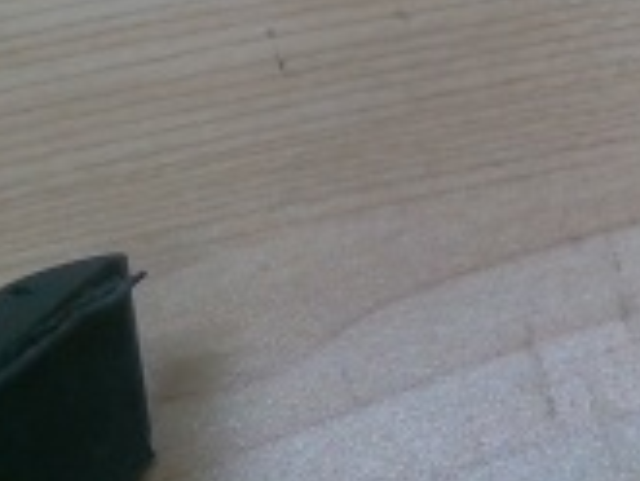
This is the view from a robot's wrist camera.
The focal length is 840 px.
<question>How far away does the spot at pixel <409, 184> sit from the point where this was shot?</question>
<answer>11.3 cm</answer>
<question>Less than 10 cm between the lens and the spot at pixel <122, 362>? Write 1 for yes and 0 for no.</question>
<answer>1</answer>
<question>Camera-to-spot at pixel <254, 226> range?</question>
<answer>11.4 cm</answer>
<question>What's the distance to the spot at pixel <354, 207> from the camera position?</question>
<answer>11.3 cm</answer>
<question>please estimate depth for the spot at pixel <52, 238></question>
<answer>11.8 cm</answer>
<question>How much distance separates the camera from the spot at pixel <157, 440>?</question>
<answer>10.3 cm</answer>
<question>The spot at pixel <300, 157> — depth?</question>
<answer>11.8 cm</answer>
